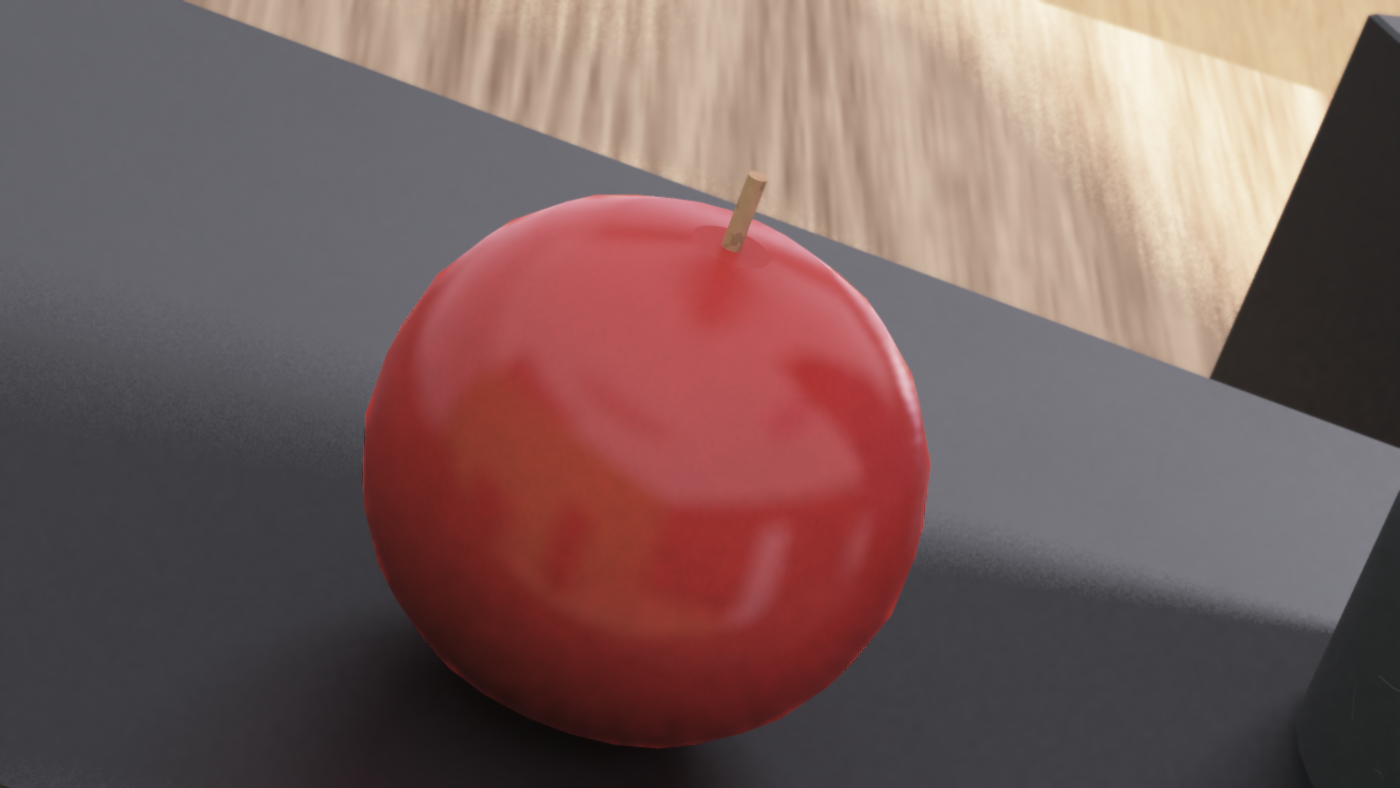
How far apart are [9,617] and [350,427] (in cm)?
8.4

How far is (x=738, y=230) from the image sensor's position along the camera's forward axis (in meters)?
0.62

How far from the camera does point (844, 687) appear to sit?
675 millimetres

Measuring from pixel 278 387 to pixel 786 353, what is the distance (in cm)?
10.9

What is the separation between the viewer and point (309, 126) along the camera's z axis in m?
0.77

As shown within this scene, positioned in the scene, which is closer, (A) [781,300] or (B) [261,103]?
(A) [781,300]

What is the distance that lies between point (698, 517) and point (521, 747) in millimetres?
49

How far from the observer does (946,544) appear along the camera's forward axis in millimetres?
721

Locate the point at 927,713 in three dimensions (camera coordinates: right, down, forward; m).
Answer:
(0.031, 0.043, 0.676)

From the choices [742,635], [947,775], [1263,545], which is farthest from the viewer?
[1263,545]

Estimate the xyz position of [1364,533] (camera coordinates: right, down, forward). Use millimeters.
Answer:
(102, 21, 772)

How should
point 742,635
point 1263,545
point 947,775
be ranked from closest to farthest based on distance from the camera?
point 742,635
point 947,775
point 1263,545

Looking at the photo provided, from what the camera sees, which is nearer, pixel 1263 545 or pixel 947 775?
pixel 947 775

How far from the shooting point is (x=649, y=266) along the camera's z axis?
2.014ft

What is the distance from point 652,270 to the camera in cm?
61.3

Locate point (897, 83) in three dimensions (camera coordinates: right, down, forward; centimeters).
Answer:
(6.7, -10.5, 169.7)

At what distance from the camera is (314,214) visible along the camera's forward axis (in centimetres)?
74.6

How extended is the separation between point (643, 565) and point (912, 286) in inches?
7.88

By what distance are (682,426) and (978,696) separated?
0.10m

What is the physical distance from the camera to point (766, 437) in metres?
0.60

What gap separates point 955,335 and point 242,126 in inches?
4.56

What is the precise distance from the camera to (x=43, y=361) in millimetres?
679

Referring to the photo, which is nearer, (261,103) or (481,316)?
(481,316)
